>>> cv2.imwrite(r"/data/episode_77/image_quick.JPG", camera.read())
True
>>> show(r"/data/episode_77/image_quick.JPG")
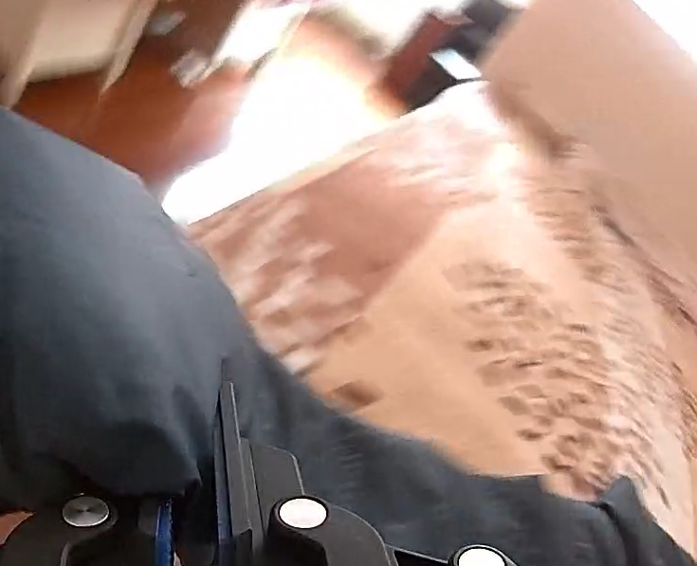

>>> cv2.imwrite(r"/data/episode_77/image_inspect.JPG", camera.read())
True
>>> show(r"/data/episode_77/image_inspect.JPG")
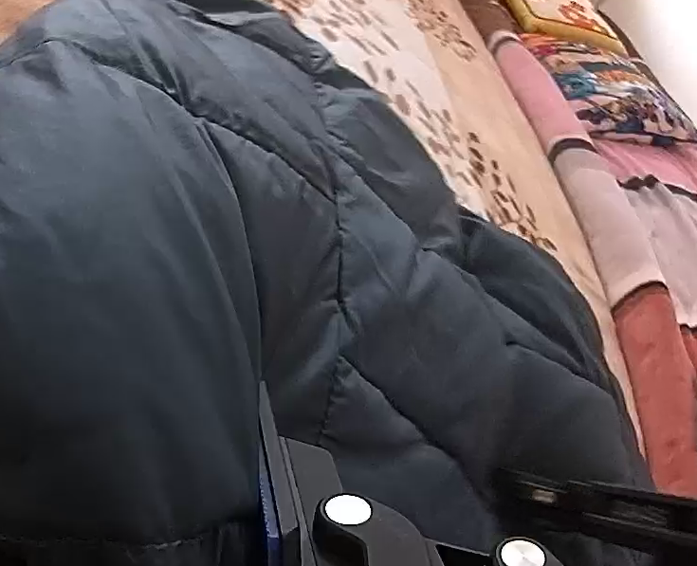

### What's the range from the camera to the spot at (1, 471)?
~2.6 in

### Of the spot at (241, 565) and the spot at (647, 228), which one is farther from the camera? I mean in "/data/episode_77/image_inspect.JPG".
The spot at (647, 228)

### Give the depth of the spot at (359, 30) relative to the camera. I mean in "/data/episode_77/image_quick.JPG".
~140.6 in

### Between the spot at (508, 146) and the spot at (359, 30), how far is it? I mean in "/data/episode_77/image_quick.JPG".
~98.9 in

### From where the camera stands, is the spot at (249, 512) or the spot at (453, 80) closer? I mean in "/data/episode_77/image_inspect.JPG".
The spot at (249, 512)

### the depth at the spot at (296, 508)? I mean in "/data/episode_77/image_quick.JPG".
~3.2 in

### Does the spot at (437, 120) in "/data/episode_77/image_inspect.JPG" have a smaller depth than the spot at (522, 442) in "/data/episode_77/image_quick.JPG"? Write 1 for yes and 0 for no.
0

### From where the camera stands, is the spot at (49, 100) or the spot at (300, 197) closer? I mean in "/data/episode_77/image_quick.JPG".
The spot at (300, 197)

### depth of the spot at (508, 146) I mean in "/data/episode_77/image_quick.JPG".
~56.8 in

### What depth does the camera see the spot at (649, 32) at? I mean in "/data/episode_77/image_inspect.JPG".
~72.0 in

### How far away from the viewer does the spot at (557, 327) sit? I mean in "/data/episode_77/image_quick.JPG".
~30.4 in

